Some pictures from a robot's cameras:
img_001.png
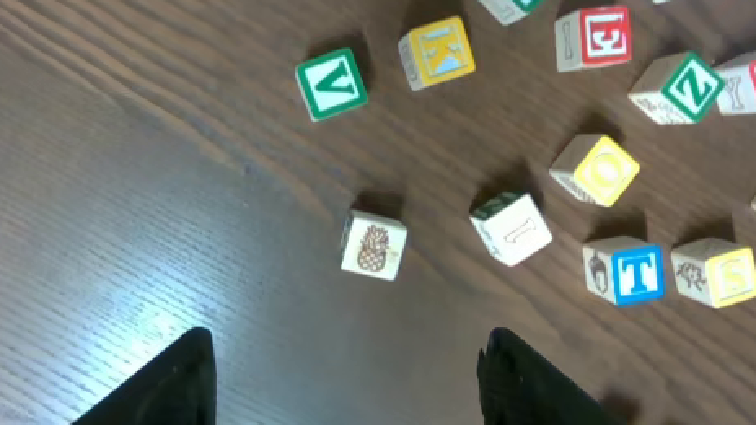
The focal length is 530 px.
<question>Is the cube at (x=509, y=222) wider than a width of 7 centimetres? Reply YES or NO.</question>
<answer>NO</answer>
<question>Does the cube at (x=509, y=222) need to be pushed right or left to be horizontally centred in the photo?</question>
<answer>left</answer>
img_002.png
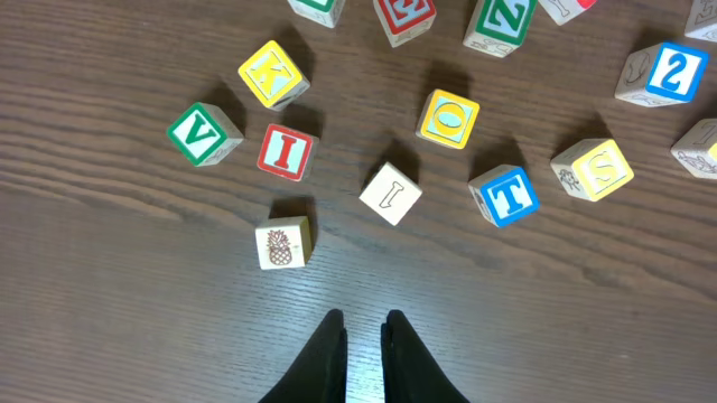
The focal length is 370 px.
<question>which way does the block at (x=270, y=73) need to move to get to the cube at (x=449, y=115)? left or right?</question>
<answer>right</answer>
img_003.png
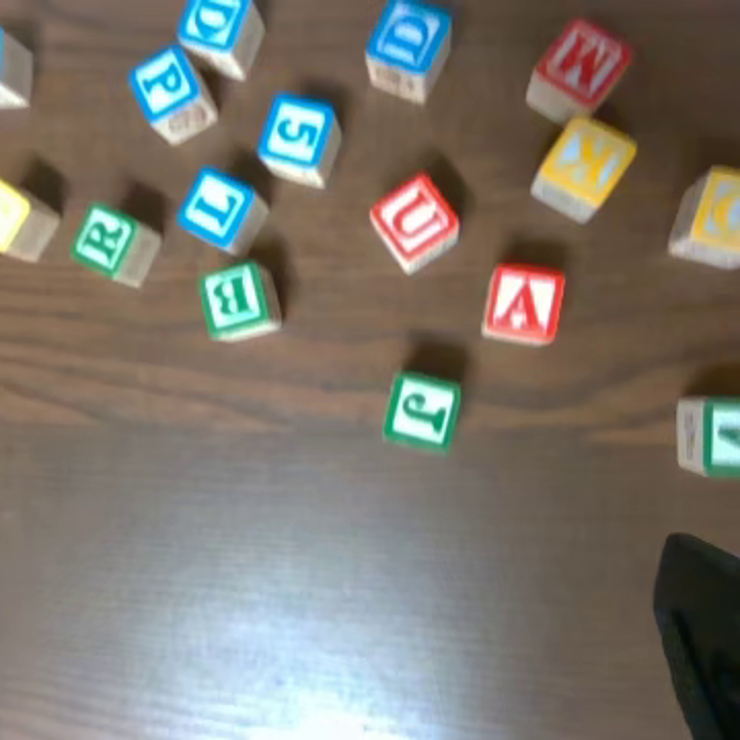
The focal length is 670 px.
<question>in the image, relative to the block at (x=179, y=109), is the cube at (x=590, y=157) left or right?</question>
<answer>right</answer>
